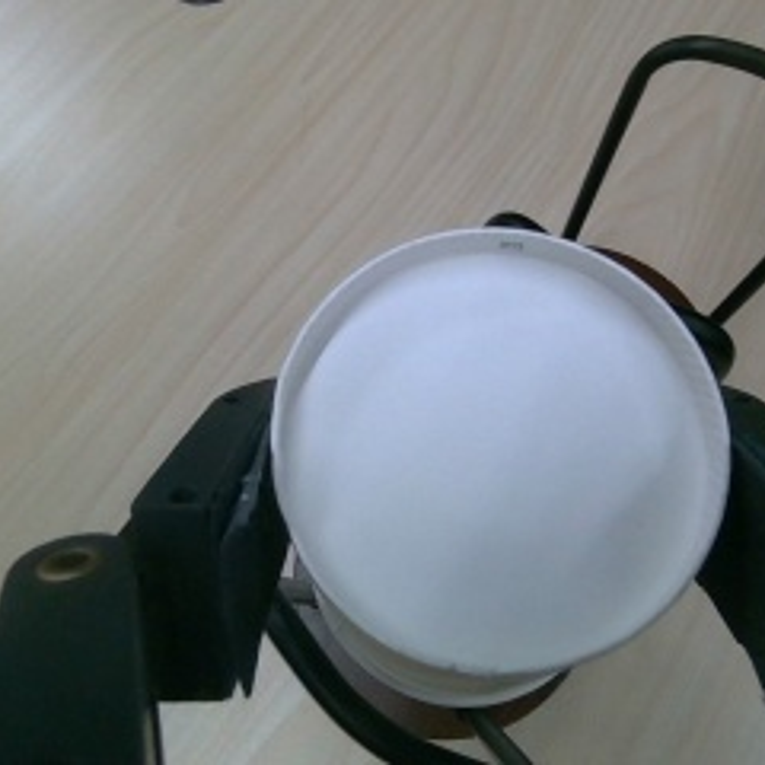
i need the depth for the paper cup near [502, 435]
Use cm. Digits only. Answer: 8.1
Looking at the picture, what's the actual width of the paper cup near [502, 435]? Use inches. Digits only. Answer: 2.1
